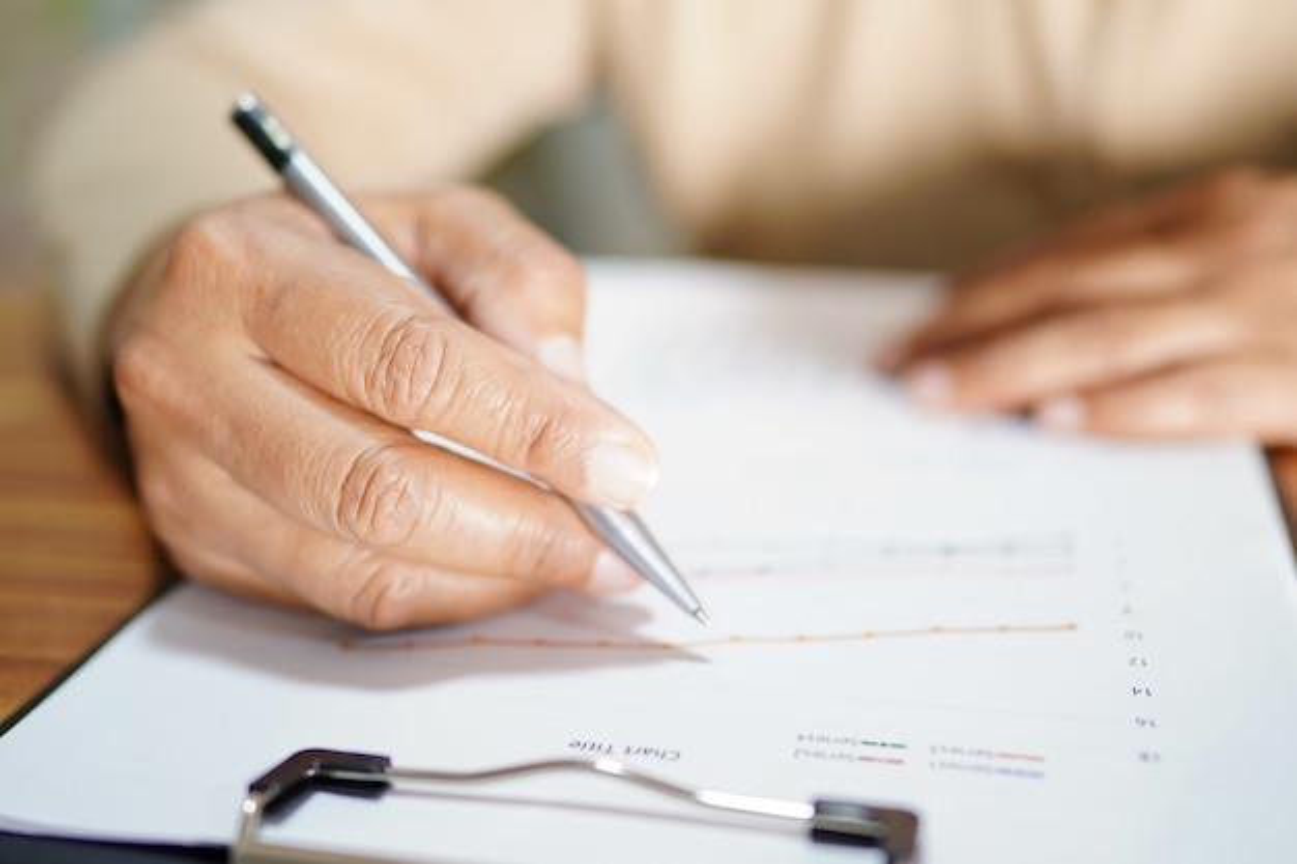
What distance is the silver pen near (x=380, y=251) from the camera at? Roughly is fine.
37 centimetres
